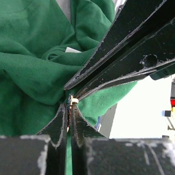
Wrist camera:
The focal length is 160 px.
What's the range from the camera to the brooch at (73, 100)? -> Estimated at 13.3cm.
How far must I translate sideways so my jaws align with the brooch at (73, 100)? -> Roughly 0.3cm to the right.
